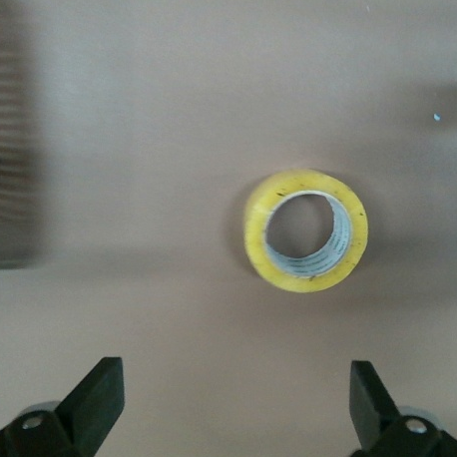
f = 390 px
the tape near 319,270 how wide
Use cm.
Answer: It measures about 11.1 cm.
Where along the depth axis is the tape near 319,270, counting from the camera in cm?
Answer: That's 36.2 cm.
